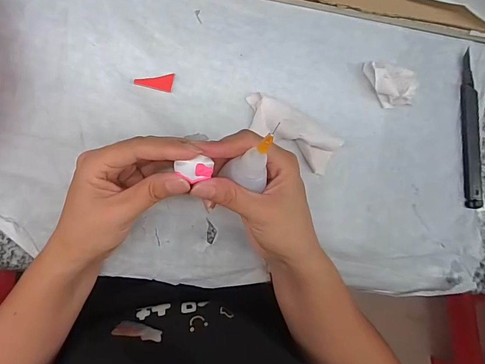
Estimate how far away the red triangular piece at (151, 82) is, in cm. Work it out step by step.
Endpoints: (133, 80), (172, 89)
Real size ≈ 3.5 cm
Apparent size = √((172 − 133)² + (89 − 80)²) = 40 px
Focal length ≈ 340 px
Distance = focal length × real size / apparent size = 340 × 3.5 / 40 = 29.8 cm
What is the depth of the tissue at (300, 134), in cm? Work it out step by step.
Endpoints: (245, 99), (330, 157)
Real size ≈ 9.3 cm
Apparent size = √((330 − 245)² + (157 − 99)²) = 103 px
Distance = focal length × real size / apparent size = 340 × 9.3 / 103 = 30.7 cm
